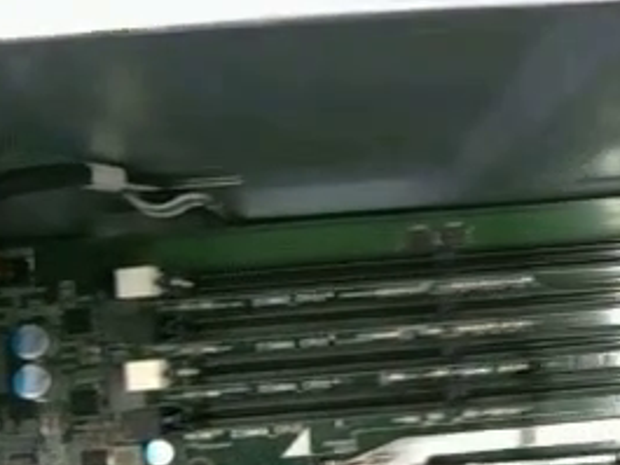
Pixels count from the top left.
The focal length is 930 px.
Guess how far the spot at pixel (244, 379) is from the lens.
[A] 1707 millimetres
[B] 213 millimetres
[C] 426 millimetres
[D] 853 millimetres
-> B
Guess how far the spot at pixel (169, 178) is from the lens.
[A] 130 millimetres
[B] 192 millimetres
-> B
Guess how far the spot at pixel (256, 24) is from the lens.
[A] 73 millimetres
[B] 34 millimetres
-> A
Guess how far the spot at pixel (115, 108) is from the lens.
[A] 81 millimetres
[B] 47 millimetres
[C] 142 millimetres
-> C
Guess how far the spot at pixel (277, 344) is from the lens.
[A] 214 millimetres
[B] 112 millimetres
-> A
Guess how far the spot at pixel (436, 403) is from the lens.
[A] 214 millimetres
[B] 56 millimetres
[C] 29 millimetres
[D] 110 millimetres
-> A
